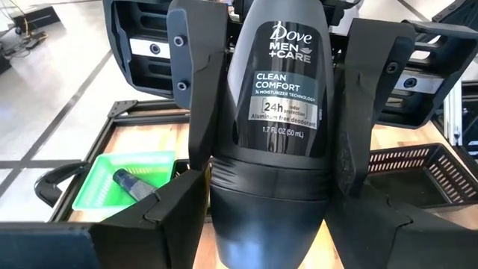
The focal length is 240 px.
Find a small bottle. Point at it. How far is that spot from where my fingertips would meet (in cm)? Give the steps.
Where the fingertips would meet: pixel (263, 179), depth ≈ 11.0 cm
Small bottle: pixel (134, 185), depth ≈ 44.1 cm
Forward = object depth − fingertip depth = 44.1 − 11.0 = 33.1 cm
Right of the fingertips ≈ -20.3 cm
Down from the fingertips ≈ 7.1 cm
Distance = √(forward² + right² + down²) = √(33.1² + (-20.3)² + 7.1²) = 39.5 cm
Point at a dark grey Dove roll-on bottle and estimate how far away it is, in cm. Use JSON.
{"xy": [282, 82], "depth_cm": 8.2}
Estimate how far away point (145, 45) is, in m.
0.129
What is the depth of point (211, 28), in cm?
10.2
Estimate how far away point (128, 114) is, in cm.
60.4
